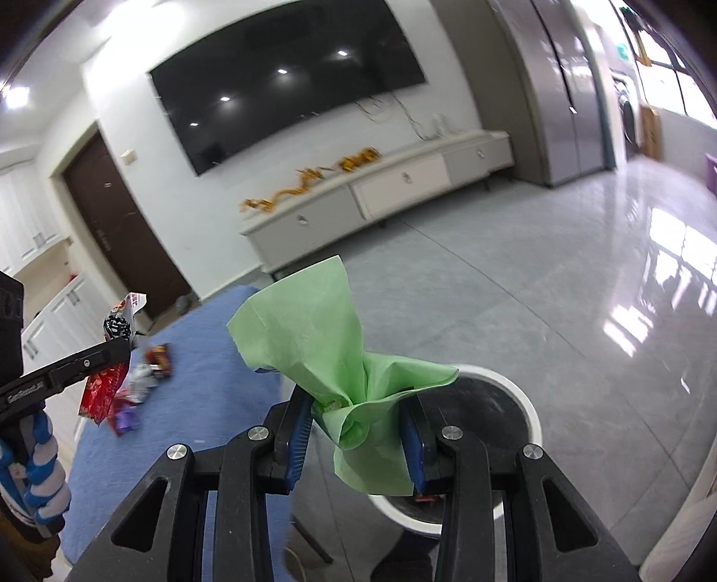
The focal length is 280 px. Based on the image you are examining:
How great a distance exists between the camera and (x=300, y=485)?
0.638m

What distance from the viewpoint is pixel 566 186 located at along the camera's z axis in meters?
1.310

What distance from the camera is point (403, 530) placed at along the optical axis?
46.5cm

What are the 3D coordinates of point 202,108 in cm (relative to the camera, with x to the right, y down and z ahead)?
(-86.1, -116.2, 106.6)

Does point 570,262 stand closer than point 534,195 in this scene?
Yes

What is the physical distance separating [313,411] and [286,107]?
5.546ft

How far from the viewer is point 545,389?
1.896ft

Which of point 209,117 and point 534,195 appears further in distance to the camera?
point 534,195

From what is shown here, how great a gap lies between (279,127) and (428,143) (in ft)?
3.107

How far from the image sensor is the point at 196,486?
0.058 m

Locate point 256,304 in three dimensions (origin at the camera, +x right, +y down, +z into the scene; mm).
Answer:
(-34, -3, 91)

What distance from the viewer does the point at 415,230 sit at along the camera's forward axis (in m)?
1.502

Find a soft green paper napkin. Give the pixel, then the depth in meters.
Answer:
(341, 358), 0.096 meters

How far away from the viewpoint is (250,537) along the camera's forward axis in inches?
1.60

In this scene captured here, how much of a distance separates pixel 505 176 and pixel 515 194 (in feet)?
1.305

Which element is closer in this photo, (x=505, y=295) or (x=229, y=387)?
(x=229, y=387)

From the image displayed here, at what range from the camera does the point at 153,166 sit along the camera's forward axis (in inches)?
47.27
